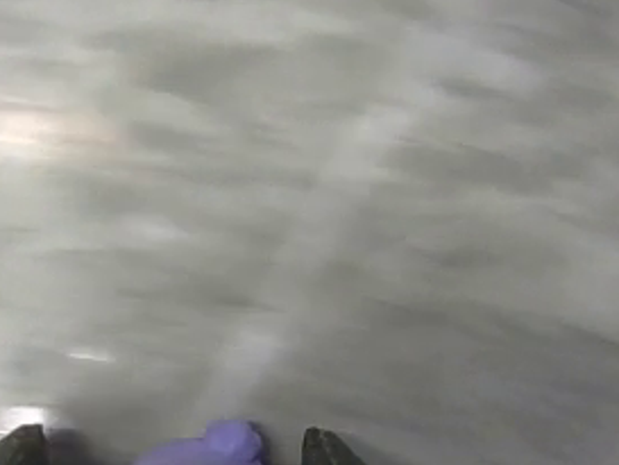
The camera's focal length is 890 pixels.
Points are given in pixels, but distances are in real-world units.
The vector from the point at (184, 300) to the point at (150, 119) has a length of 3.1 cm.
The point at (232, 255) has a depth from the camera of 15.1 cm.
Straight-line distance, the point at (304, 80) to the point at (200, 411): 5.8 cm.
